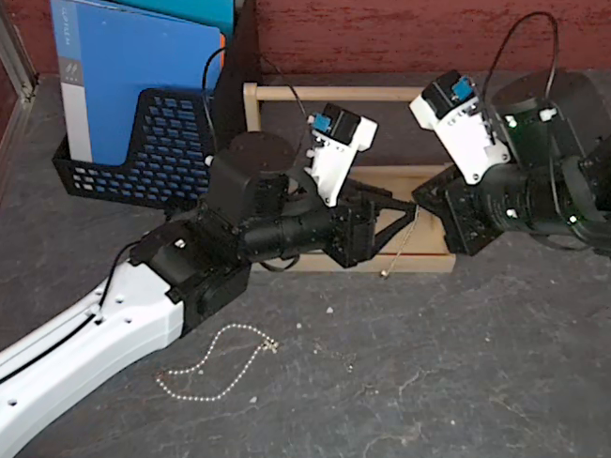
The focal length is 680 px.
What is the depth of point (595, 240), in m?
0.467
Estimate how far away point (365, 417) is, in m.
0.861
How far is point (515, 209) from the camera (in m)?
0.535
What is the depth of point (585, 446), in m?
0.839
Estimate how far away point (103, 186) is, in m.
1.043
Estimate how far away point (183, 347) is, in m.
0.916
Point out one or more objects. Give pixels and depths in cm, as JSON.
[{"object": "pearl bead necklace", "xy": [268, 344], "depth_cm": 91.5}]
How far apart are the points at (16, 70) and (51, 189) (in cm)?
27.9
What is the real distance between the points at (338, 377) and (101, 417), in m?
0.302
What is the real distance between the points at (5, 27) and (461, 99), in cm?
89.5
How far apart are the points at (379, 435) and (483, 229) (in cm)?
40.1
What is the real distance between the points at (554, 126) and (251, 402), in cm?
58.6
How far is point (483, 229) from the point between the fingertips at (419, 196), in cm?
10.3
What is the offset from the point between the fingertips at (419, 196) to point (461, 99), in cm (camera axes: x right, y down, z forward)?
2.0, -8.9, -10.7
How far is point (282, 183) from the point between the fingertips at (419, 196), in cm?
16.1
